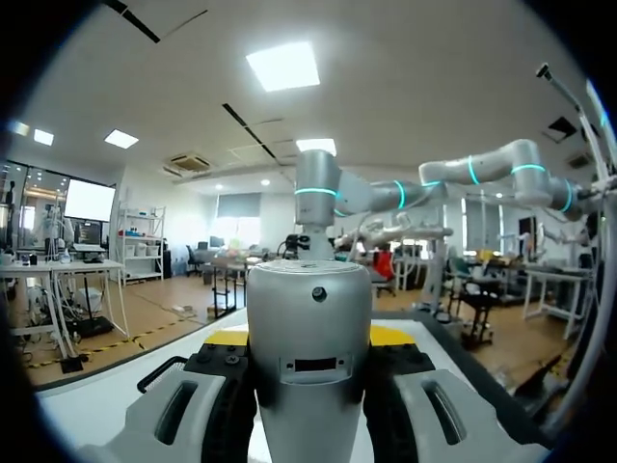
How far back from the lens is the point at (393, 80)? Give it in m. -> 1.492 metres
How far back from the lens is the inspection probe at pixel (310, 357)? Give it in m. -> 0.065 metres
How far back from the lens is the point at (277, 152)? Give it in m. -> 3.448 metres
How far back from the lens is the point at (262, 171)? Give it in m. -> 4.065 metres
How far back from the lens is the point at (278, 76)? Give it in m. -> 1.500 metres
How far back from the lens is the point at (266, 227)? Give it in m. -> 4.930 metres
